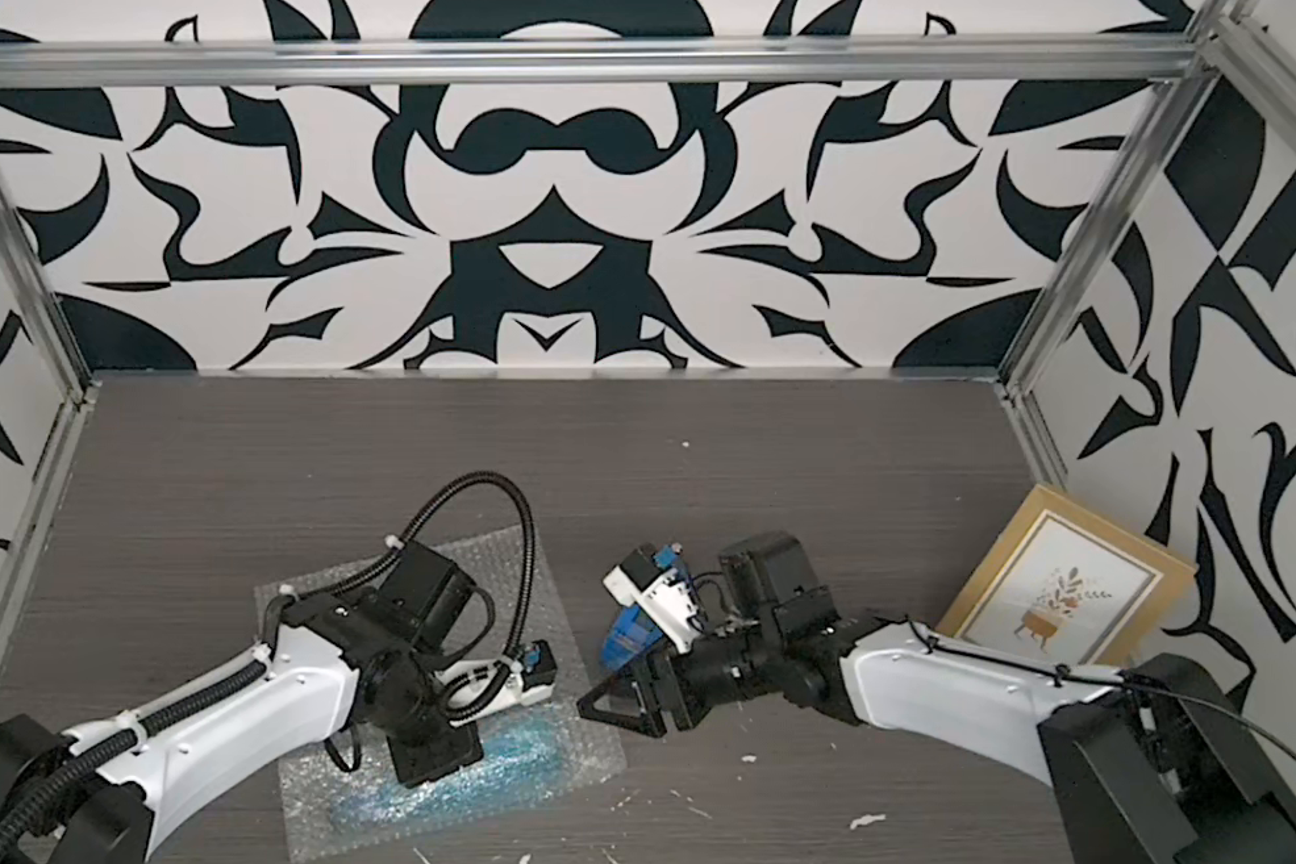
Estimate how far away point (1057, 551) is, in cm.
90.7
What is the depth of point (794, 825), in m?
0.89
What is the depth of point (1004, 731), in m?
0.56
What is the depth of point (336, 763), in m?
0.73
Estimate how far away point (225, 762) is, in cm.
51.9
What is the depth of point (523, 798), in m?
0.87
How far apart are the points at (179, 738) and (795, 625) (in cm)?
45.3
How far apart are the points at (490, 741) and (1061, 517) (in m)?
0.55
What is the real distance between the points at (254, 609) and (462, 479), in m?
0.38
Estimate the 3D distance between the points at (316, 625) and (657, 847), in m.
0.42
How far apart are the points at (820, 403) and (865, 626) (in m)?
0.60
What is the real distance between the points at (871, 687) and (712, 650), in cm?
16.7
